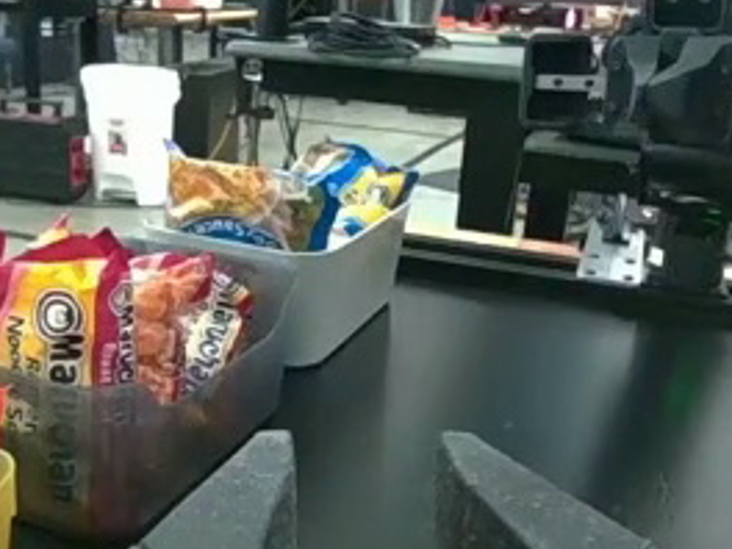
the spot at pixel column 20, row 87 depth from viewpoint: 4801 mm
the spot at pixel column 597, row 400 depth from viewpoint: 567 mm
camera range to the spot at pixel column 79, row 475: 371 mm
the spot at pixel column 59, row 123 distance from lens: 3994 mm
direct distance the spot at pixel column 597, row 400–the spot at pixel column 694, row 475: 89 mm
the spot at pixel column 492, row 151 z distance from camera: 1176 mm
depth to the spot at pixel column 694, row 475: 489 mm
the spot at pixel column 278, row 234 camera depth: 548 mm
